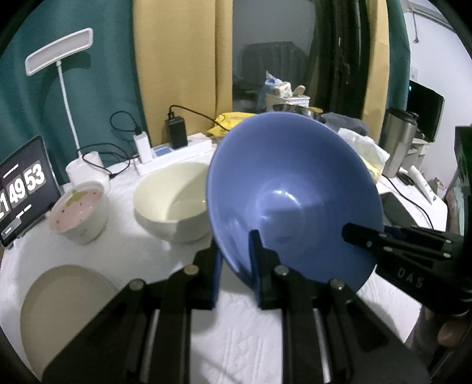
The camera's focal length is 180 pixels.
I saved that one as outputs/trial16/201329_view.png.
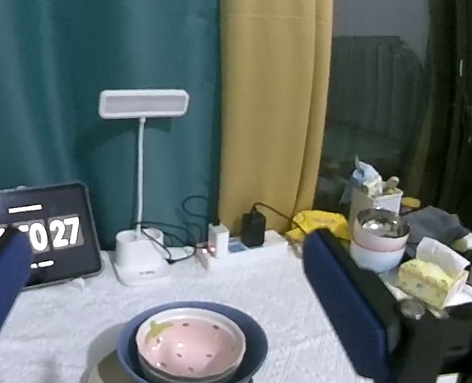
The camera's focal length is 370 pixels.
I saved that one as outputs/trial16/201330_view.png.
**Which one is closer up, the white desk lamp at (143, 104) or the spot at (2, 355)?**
the spot at (2, 355)

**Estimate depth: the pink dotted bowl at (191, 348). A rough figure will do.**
44 cm

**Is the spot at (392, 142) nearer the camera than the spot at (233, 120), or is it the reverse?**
the spot at (233, 120)

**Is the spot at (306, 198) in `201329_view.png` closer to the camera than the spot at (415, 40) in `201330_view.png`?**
yes

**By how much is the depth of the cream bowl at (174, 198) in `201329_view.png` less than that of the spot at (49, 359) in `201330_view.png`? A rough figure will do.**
16 cm

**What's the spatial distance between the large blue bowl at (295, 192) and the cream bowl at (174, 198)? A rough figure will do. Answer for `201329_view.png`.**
18 cm

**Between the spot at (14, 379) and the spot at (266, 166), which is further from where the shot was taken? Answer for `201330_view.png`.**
the spot at (266, 166)

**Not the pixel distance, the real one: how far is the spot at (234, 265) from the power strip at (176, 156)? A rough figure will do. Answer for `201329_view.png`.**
34 cm

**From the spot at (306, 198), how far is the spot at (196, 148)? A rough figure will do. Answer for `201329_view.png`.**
29 cm

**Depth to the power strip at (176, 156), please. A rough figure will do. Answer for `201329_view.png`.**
39 cm

